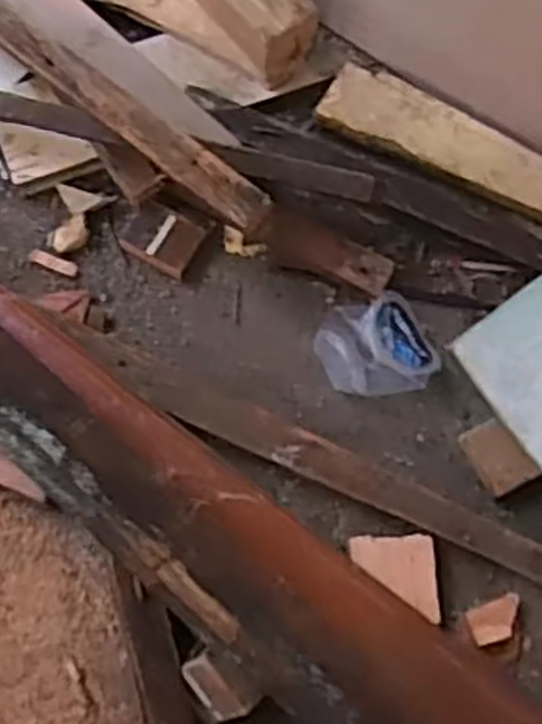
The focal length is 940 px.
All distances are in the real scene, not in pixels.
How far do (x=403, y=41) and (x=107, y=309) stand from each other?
336 millimetres

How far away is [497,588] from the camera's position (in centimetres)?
71.6

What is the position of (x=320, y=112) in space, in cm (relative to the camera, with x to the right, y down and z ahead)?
(4.3, -21.2, 78.8)

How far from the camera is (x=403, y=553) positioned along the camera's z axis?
0.707m

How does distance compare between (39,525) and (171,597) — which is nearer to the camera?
(171,597)

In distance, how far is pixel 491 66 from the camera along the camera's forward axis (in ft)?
2.495

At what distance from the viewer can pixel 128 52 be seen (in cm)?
76.2

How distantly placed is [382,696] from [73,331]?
0.340m

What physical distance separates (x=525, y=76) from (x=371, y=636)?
44.6cm

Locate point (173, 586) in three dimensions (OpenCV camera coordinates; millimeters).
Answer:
(-65, 145, 630)

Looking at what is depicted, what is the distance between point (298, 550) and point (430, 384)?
0.173 m

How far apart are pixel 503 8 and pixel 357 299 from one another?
0.256 m

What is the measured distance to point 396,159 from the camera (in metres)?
0.792

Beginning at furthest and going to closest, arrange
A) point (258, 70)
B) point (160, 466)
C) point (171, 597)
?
point (258, 70) → point (160, 466) → point (171, 597)

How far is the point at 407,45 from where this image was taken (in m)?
0.780

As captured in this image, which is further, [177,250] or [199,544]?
[177,250]

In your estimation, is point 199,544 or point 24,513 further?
point 24,513

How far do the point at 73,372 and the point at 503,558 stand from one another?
34.1 cm

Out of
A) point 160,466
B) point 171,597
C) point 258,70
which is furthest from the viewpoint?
point 258,70

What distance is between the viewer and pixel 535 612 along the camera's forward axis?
71.3 centimetres

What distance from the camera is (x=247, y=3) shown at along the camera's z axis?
2.451 ft

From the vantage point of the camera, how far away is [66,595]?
70.1 cm

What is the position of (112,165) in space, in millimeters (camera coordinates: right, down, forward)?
(-130, -161, 754)
